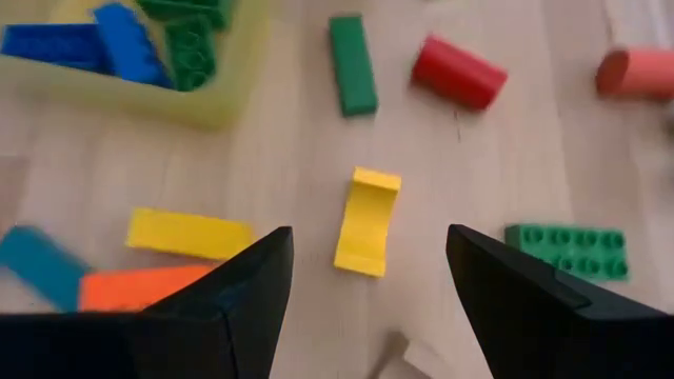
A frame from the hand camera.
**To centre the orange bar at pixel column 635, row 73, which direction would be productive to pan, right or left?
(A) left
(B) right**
B

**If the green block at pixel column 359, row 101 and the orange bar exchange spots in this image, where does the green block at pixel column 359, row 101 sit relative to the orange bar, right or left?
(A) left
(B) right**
B

